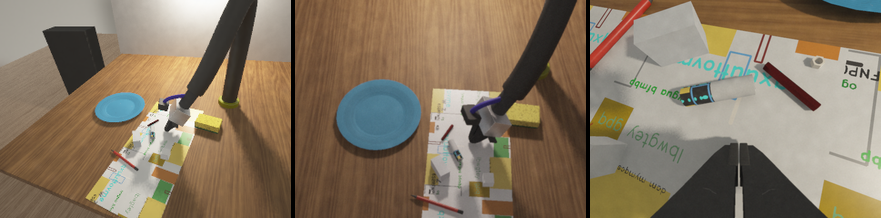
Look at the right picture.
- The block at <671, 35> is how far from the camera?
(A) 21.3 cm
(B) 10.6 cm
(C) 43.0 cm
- B
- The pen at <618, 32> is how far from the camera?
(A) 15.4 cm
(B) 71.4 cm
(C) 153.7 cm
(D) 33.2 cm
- A
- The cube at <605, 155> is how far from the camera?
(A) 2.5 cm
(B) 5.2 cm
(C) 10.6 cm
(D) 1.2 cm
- C
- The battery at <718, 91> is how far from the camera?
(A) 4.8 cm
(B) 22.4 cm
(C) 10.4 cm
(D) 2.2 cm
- C
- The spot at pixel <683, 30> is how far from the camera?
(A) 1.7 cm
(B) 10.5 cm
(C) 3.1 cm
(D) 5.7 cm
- B
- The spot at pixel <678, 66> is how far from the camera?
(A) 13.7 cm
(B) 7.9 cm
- A
